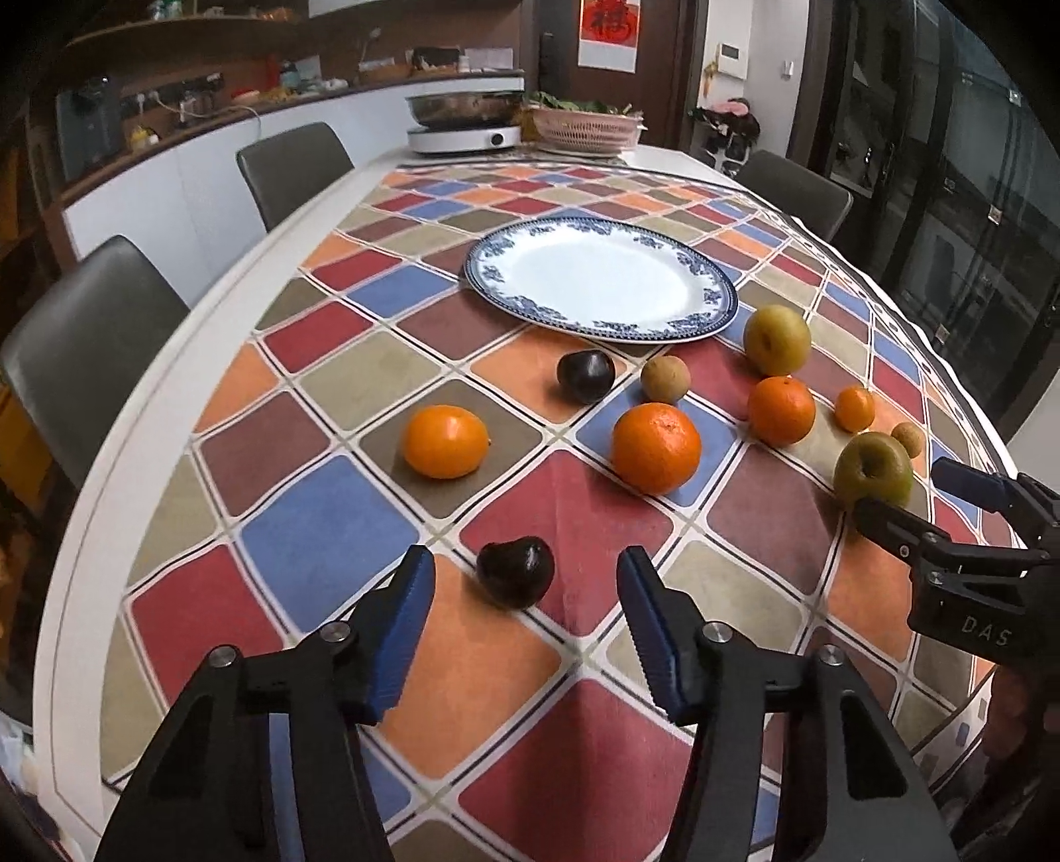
I need to know which is nearer the camera, the small dark fruit at (517, 569) or the blue-and-white plate.
The small dark fruit.

How wide does the hand have to open to take the small dark fruit at (517, 569)? [inches] Don't use digits.
One inch.

Between the blue-and-white plate at (605, 280) and the small dark fruit at (517, 569), how far is it? [inches] Don't use digits.
Ten inches.

